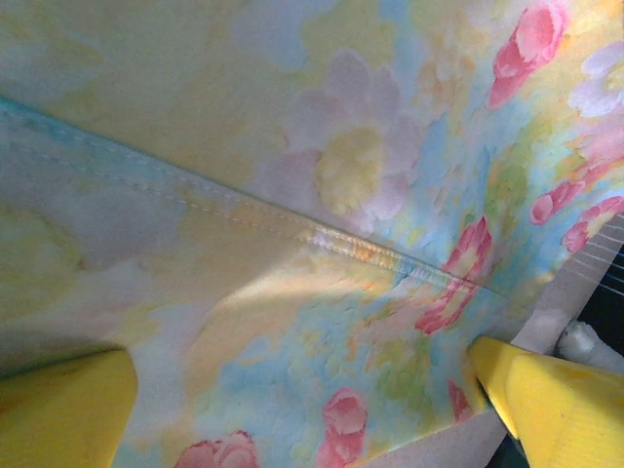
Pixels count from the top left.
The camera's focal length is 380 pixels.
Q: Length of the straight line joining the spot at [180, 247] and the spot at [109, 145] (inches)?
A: 1.1 in
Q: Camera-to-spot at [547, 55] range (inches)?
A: 5.4 in
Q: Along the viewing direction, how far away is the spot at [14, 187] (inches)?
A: 2.5 in
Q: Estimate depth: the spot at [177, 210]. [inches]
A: 3.3 in
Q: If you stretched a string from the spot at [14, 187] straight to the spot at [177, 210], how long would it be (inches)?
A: 1.2 in
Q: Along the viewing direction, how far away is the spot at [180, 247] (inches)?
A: 3.5 in
